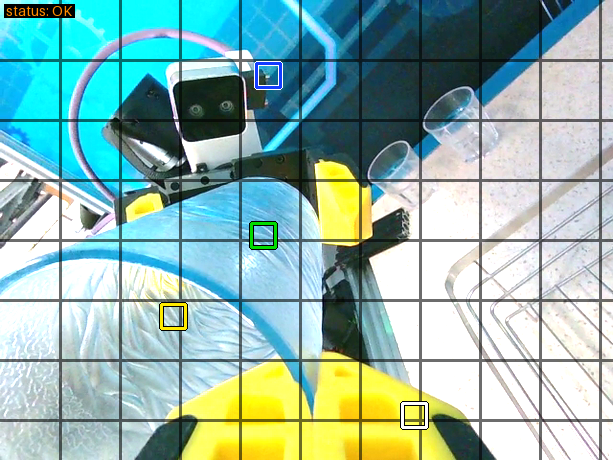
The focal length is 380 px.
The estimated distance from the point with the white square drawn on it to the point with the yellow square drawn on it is 91mm.
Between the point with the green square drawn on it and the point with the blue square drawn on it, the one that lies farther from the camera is the point with the blue square drawn on it.
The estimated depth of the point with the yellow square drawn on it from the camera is 127mm.
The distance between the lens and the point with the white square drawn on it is 62mm.
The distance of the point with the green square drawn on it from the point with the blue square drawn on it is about 626mm.
